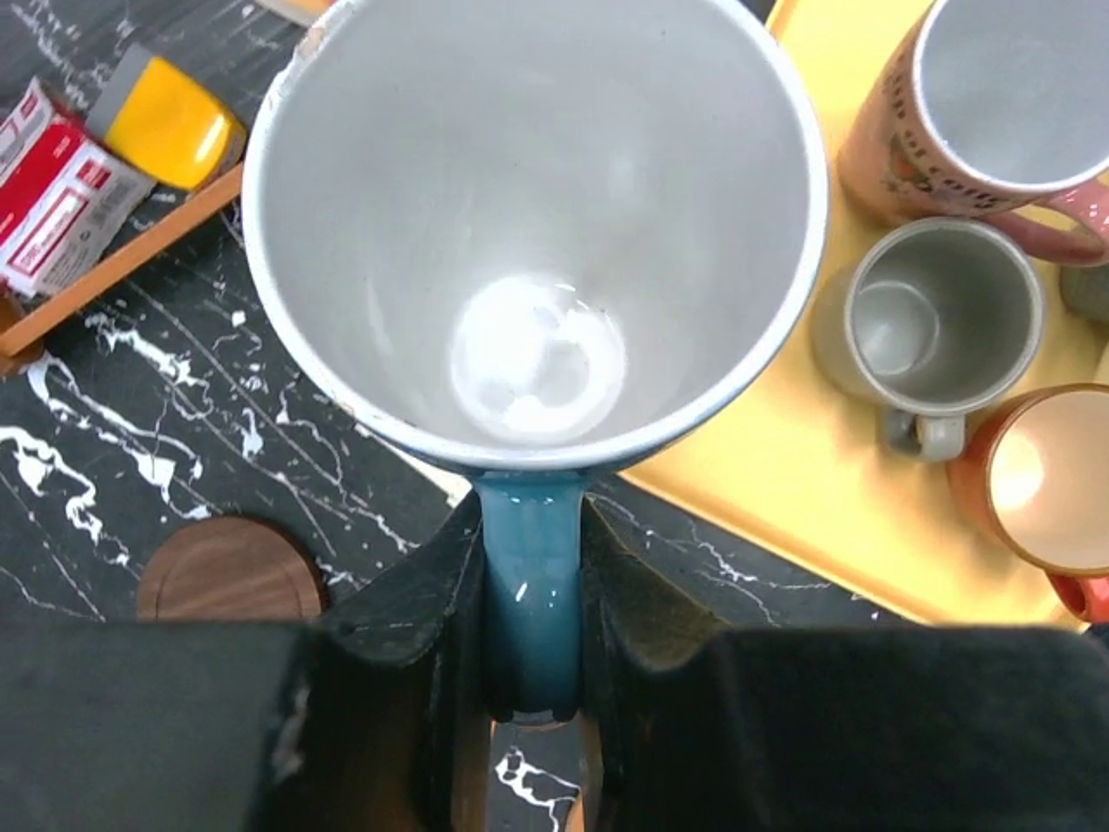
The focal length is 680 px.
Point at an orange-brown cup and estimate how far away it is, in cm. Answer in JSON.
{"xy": [1030, 481], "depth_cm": 26.7}
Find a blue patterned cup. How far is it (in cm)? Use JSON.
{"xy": [532, 221], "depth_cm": 14.4}
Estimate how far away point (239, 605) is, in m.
0.303
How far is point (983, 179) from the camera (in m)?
0.192
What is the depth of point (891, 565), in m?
0.281
